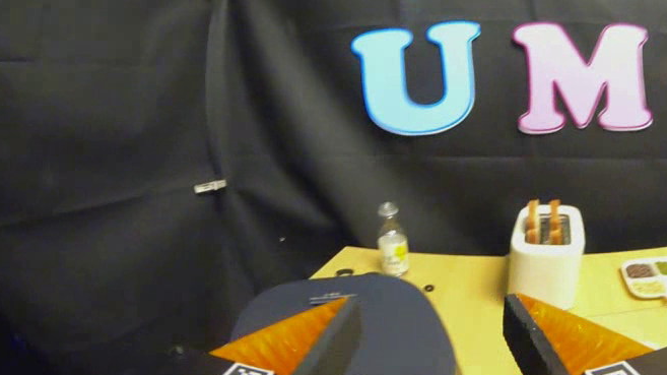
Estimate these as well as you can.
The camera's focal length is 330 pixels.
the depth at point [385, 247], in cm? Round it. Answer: roughly 71 centimeters
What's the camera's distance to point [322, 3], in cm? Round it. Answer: roughly 81 centimeters
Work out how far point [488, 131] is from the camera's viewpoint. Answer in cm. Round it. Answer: roughly 69 centimeters
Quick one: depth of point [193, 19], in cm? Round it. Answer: roughly 86 centimeters
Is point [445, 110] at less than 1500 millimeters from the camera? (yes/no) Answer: yes
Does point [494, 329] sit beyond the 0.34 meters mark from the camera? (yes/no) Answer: yes
